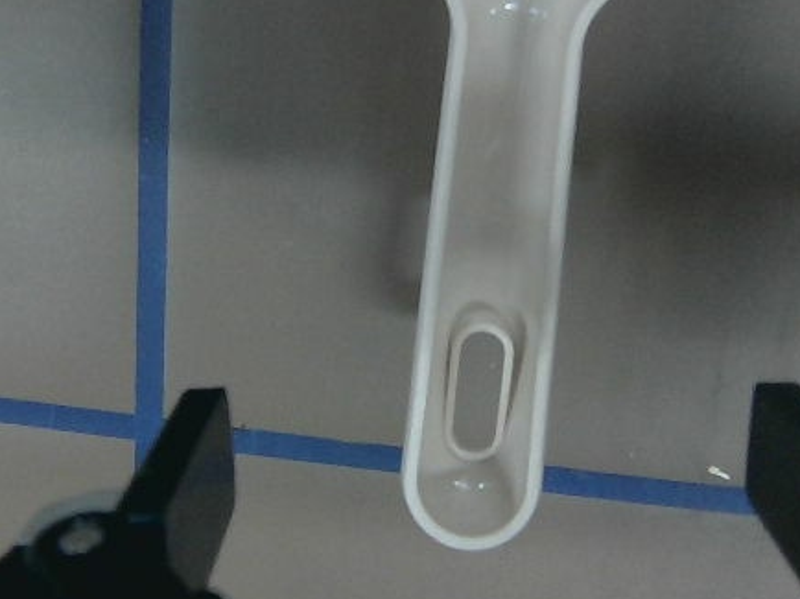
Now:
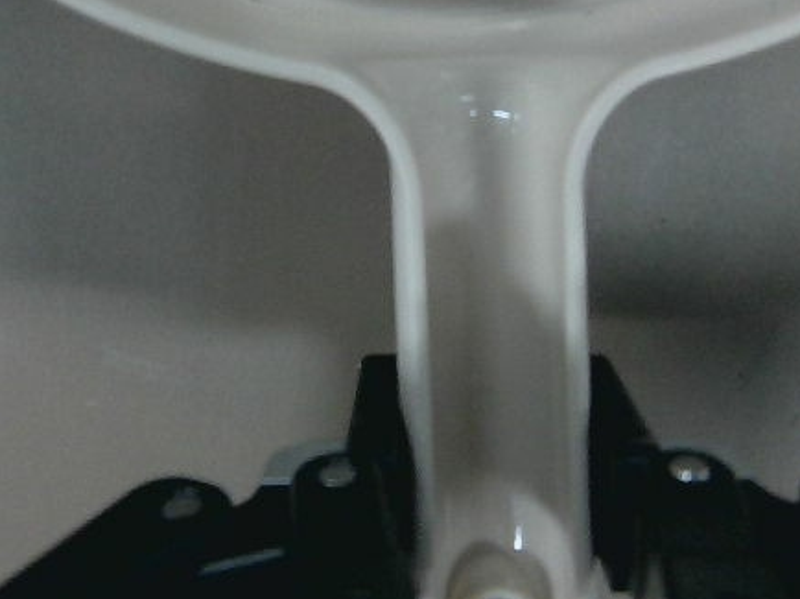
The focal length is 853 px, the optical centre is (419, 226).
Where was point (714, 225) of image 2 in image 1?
[771, 123]
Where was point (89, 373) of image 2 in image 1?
[286, 219]
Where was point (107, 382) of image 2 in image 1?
[299, 227]
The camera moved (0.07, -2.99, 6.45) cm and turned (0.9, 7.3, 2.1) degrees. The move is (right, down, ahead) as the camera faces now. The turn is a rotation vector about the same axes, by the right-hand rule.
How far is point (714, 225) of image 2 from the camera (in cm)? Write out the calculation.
Same point in image 1: (771, 123)
Lens distortion: small
Without the rotation = (771, 123) rotated by (-0.9, -7.3, -2.1) degrees = (646, 130)
Disparity in y = 130 - 225 = -95 px
Pixels from centre = 130 - 226 = -96 px
Depth = (focal length * move down - pixels from centre * move ahead) / disparity = (853 * (-2.99) - (-96) * 6.45) / (-95) = (-2550.47 - (-619.2)) / (-95) = -1931.27 / (-95) = 20.3 cm
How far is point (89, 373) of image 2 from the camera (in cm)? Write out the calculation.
Same point in image 1: (286, 219)
Lens distortion: small
Without the rotation = (286, 219) rotated by (-0.9, -7.3, -2.1) degrees = (172, 239)
Disparity in y = 239 - 373 = -134 px
Pixels from centre = 239 - 226 = 13 px
Depth = (focal length * move down - pixels from centre * move ahead) / disparity = (853 * (-2.99) - 13 * 6.45) / (-134) = (-2550.47 - 83.85) / (-134) = -2634.32 / (-134) = 19.7 cm
